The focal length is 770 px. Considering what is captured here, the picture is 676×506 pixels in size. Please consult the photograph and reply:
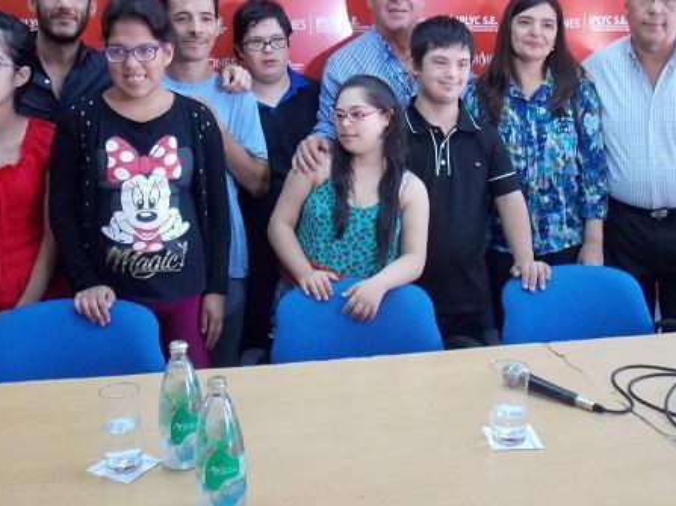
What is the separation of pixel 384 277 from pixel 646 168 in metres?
1.31

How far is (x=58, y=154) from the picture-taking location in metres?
2.27

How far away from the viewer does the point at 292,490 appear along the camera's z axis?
133 cm

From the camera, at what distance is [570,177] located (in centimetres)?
285

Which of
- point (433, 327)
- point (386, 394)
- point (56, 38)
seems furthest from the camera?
point (56, 38)

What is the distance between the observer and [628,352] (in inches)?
77.4

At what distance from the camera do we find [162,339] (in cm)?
243

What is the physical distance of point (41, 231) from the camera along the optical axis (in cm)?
248

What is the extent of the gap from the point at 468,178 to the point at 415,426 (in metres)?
1.21

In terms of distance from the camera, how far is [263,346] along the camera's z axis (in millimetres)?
2948

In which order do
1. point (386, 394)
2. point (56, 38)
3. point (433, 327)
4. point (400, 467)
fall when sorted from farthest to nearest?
point (56, 38) → point (433, 327) → point (386, 394) → point (400, 467)

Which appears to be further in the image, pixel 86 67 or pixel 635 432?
pixel 86 67

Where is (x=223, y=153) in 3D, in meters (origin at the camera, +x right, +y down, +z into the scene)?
(-0.36, -0.31, 2.40)

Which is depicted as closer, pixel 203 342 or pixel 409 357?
pixel 409 357

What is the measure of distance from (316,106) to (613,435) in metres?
1.87

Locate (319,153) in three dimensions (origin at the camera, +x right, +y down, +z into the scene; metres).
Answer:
(-0.06, -0.32, 2.44)

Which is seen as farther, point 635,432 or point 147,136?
point 147,136

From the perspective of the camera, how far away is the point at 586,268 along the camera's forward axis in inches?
95.3

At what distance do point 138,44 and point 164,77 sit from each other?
484mm

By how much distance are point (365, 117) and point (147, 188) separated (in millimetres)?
690

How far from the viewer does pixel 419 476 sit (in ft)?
4.50

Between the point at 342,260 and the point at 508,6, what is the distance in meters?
1.22

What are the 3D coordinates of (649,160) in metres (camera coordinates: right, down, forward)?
(1.19, -0.35, 2.93)
